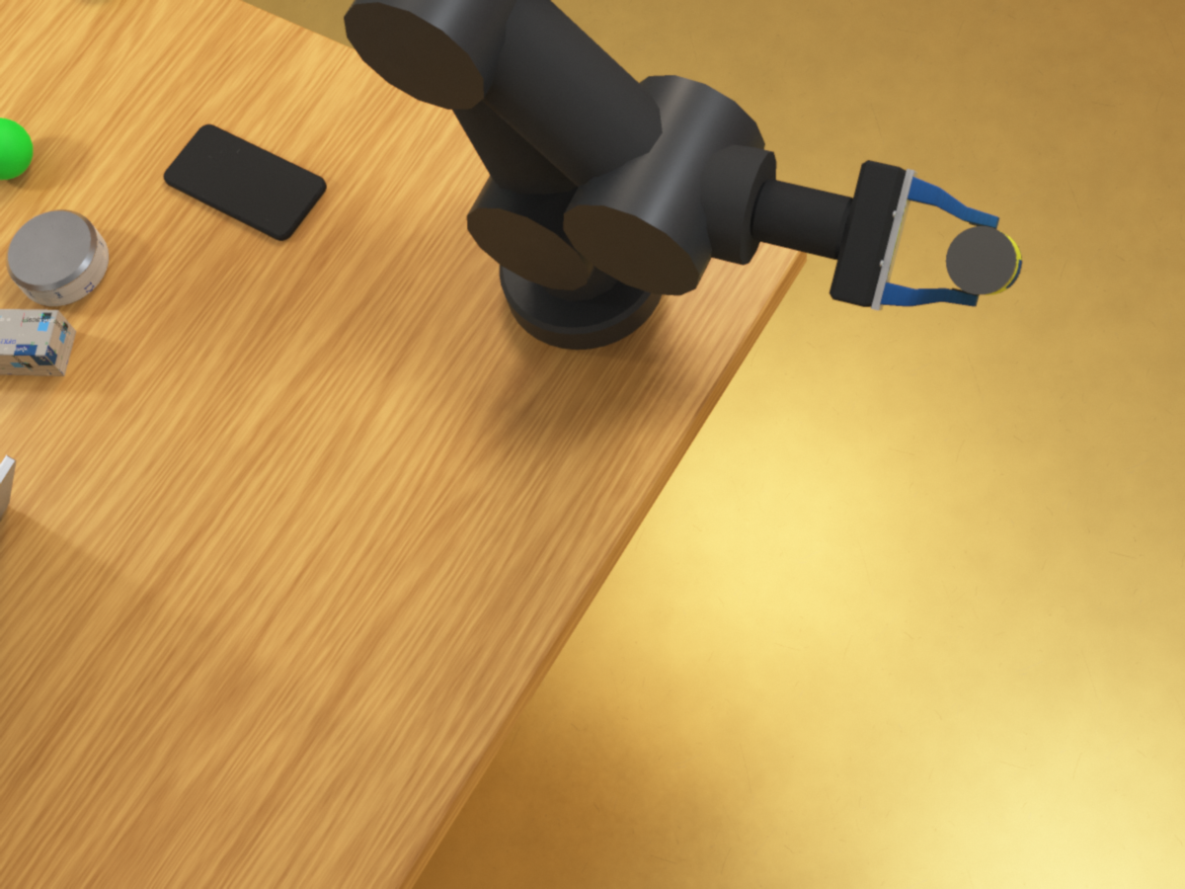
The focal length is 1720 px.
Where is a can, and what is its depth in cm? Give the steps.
Location: (57, 258)
Edges: (21, 288), (94, 227)
Apparent size = √((94 − 21)² + (288 − 227)²) = 95 px
Real size ≈ 8.3 cm
Depth = focal length × real size ÷ apparent size = 1720 × 8.3 ÷ 95 = 150.3 cm
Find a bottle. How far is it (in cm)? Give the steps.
Location: (984, 261)
Edges: (946, 260), (1021, 260)
Apparent size = 1021 − 946 = 75 px
Real size ≈ 4.7 cm
Depth = focal length × real size ÷ apparent size = 1720 × 4.7 ÷ 75 = 107.8 cm
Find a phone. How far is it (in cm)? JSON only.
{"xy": [245, 182], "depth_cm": 156.0}
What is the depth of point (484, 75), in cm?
113.0
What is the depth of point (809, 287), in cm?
232.0
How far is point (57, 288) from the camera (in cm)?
151.3
